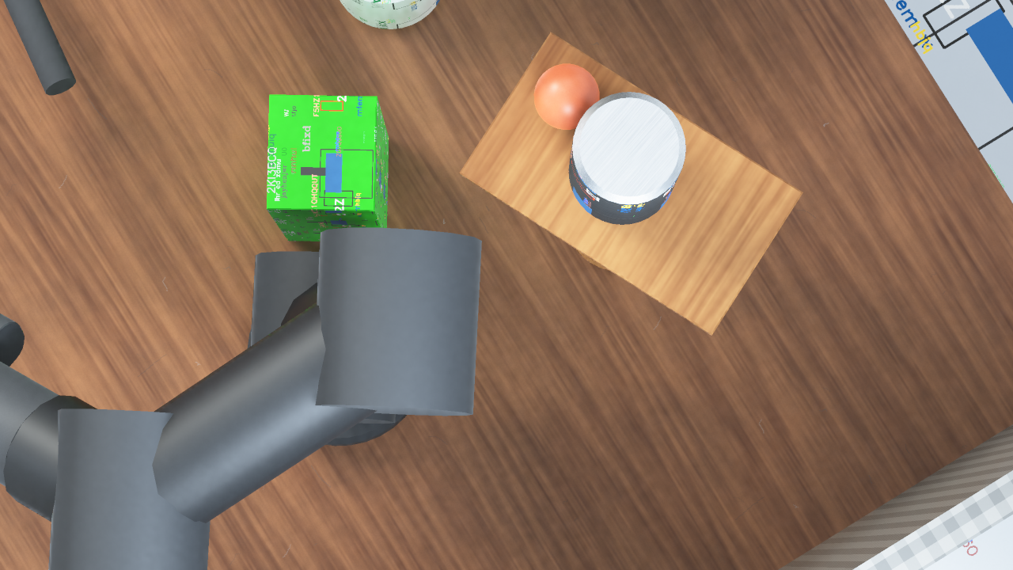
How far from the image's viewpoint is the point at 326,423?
1.830m

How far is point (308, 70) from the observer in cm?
220.0

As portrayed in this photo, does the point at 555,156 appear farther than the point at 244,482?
Yes

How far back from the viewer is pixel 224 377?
1843 millimetres

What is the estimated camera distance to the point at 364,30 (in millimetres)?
2202

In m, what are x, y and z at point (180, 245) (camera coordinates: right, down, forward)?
(-0.223, -0.027, 2.189)

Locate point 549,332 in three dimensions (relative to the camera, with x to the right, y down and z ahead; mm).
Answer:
(29, 32, 2184)

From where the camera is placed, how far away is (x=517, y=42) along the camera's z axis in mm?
2201

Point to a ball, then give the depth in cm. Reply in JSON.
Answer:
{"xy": [565, 95], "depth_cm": 194.8}

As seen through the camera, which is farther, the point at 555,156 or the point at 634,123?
the point at 555,156

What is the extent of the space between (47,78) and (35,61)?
1.6 cm

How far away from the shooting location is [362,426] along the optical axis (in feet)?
7.034

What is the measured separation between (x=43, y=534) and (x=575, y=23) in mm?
503

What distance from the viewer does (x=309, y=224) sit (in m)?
2.078

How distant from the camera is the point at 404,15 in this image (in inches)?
84.71

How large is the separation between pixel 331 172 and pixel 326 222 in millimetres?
79

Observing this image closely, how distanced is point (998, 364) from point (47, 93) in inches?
26.28
